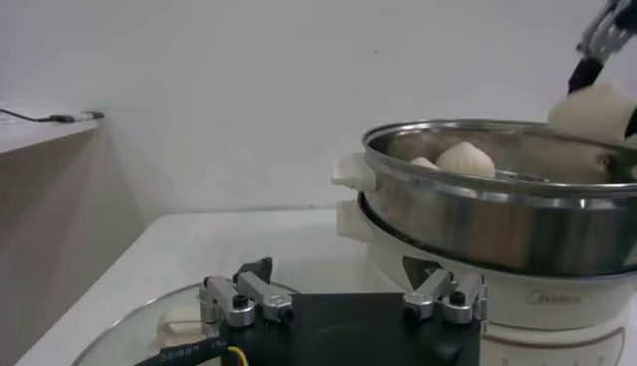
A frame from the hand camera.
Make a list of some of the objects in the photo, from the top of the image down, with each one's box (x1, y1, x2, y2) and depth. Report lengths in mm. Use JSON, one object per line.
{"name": "metal steamer pot", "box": [332, 120, 637, 277], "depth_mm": 224}
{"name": "white shelf", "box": [0, 120, 98, 153], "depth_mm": 488}
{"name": "white electric cooker", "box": [336, 201, 637, 366], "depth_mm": 262}

